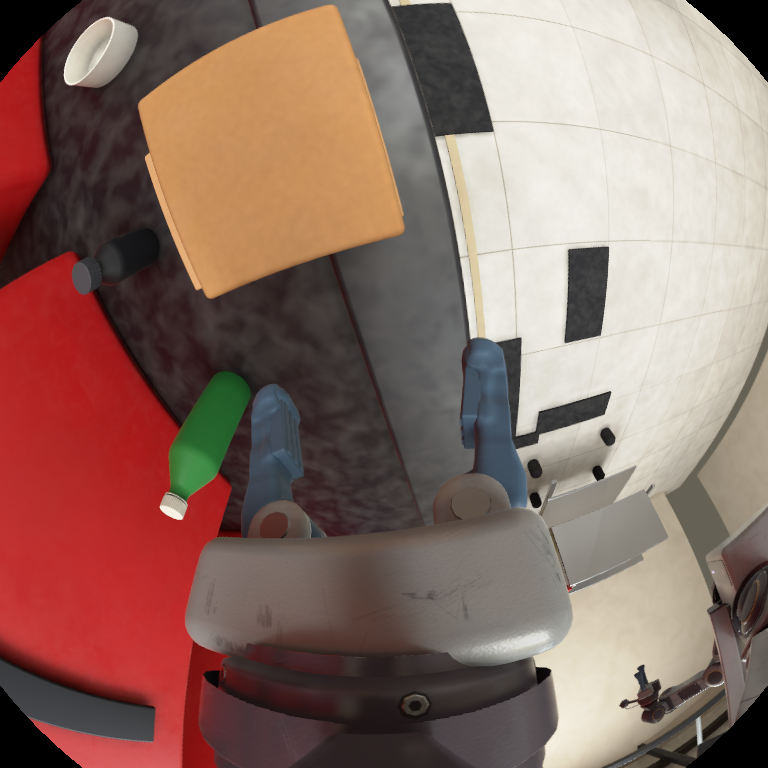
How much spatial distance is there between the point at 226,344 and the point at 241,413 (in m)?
0.108

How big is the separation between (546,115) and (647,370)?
187.7cm

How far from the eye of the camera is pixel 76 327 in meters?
0.266

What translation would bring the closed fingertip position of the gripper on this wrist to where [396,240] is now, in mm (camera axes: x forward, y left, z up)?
(156, -17, 147)

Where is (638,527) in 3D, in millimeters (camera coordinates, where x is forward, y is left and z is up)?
(1302, -1738, -980)

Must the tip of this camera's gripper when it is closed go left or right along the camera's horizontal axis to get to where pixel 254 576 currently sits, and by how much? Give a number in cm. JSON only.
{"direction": "left", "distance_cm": 2.0}

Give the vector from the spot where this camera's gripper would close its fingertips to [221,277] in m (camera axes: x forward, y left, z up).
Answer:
(0.004, 0.079, 0.053)

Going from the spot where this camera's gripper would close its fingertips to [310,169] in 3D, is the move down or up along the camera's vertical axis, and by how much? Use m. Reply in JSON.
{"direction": "up", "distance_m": 0.091}

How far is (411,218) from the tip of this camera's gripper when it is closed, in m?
0.221

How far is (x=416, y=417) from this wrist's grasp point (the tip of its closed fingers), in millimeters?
315

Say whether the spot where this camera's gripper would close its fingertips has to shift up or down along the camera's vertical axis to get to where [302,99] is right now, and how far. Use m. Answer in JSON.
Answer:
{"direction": "up", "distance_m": 0.119}

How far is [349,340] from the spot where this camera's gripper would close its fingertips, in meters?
0.292

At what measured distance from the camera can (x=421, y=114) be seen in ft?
0.645

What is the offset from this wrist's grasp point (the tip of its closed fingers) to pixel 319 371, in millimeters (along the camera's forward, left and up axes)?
(313, 93, 18)

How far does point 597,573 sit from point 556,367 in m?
1.355

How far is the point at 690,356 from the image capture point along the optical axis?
1521mm

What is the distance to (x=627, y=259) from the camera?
1.132 metres

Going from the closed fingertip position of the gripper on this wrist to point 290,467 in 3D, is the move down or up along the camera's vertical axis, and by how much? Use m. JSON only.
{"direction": "down", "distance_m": 0.030}

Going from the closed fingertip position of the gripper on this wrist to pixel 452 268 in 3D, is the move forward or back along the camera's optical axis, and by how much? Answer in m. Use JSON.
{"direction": "forward", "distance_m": 0.175}

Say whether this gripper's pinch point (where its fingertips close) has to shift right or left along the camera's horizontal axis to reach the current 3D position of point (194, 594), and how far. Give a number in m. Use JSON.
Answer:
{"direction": "left", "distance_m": 0.034}
